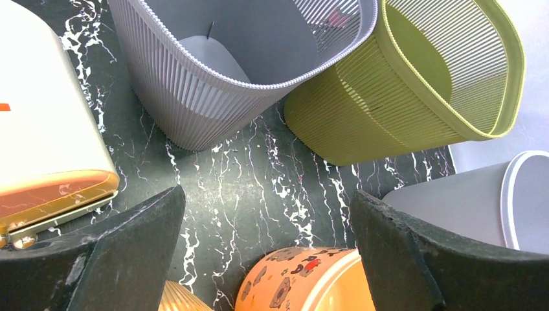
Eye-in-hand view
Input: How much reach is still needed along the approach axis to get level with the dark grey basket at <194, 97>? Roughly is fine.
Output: 13 cm.
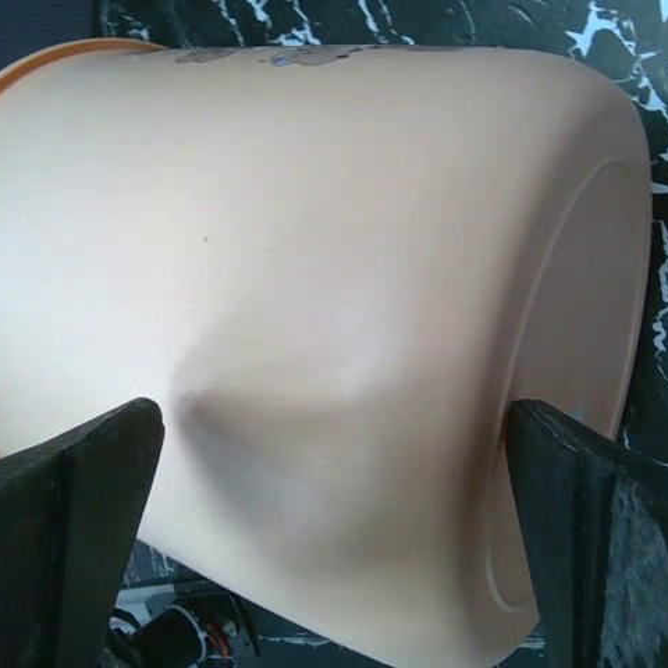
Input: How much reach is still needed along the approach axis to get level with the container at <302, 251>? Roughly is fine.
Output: 3 cm.
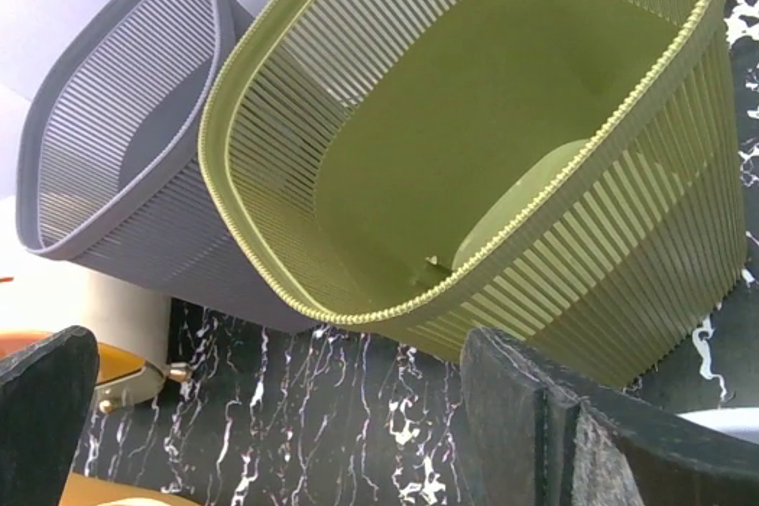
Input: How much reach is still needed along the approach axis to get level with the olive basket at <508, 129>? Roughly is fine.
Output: 32 cm.
